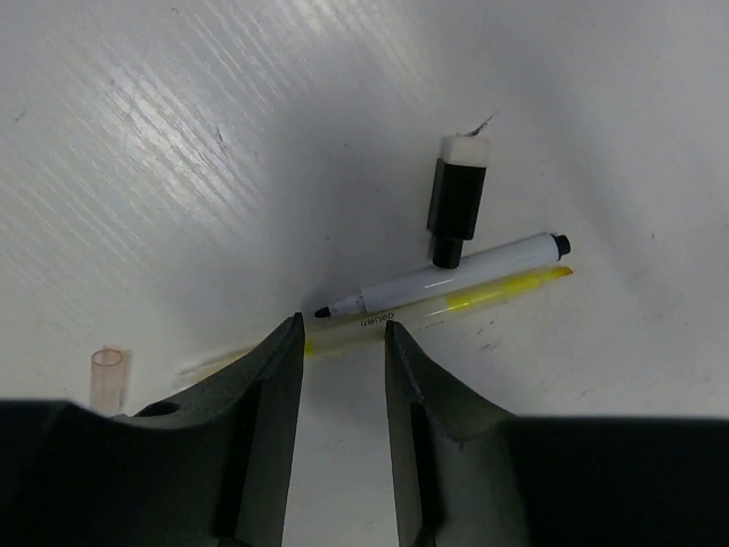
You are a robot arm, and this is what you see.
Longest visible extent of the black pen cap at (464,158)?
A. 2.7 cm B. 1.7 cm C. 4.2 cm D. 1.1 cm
C

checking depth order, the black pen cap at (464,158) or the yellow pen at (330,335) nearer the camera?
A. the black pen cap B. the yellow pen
A

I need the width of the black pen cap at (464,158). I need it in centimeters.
1.4 cm.

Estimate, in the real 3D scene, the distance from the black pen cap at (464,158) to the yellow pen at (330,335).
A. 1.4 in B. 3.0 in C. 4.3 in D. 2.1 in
B

